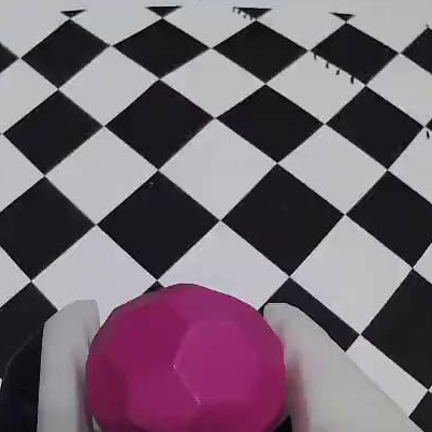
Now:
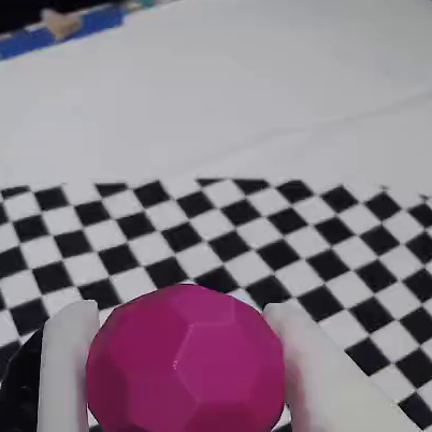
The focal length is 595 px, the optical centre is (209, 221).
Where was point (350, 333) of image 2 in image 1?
out of view
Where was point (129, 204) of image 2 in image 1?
out of view
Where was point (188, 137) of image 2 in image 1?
out of view
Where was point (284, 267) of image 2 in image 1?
out of view
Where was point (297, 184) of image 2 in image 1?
out of view
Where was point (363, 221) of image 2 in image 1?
[18, 96]
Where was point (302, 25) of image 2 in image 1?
out of view
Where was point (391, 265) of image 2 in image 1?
[77, 188]
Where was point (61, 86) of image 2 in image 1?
out of view
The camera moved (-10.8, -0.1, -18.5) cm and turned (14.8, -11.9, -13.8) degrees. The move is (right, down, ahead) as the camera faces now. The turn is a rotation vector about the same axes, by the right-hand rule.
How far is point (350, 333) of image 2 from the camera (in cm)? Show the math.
In image 1: out of view, so can't triangulate
Estimated depth: about 29.3 cm
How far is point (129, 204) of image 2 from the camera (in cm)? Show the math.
In image 1: out of view, so can't triangulate
Estimated depth: about 36.2 cm
